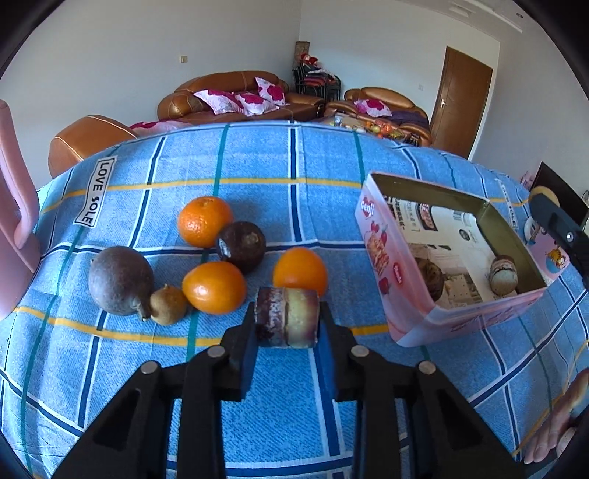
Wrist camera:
| which nearer the spot at pixel (210, 369) vs the spot at pixel (459, 373) | The spot at pixel (210, 369). |
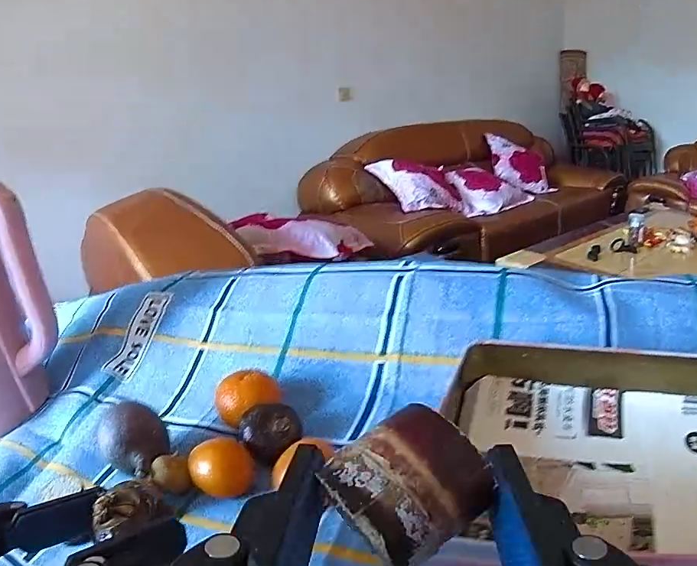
| which nearer the spot at pixel (349, 547) vs the spot at pixel (178, 453) | The spot at pixel (349, 547). |
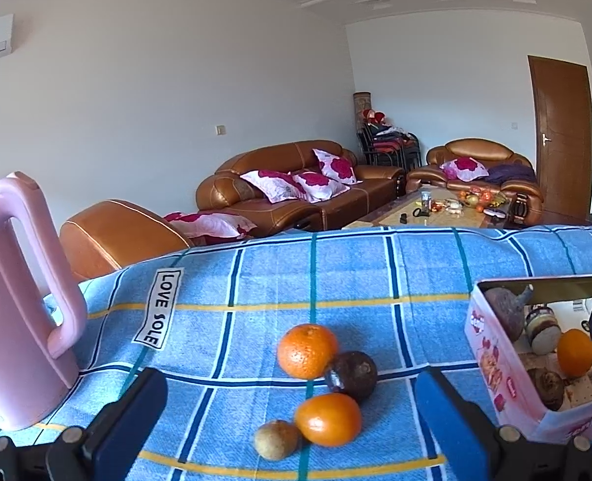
| which nearer the spot at pixel (329, 35) vs the spot at pixel (232, 70) | The spot at pixel (232, 70). |
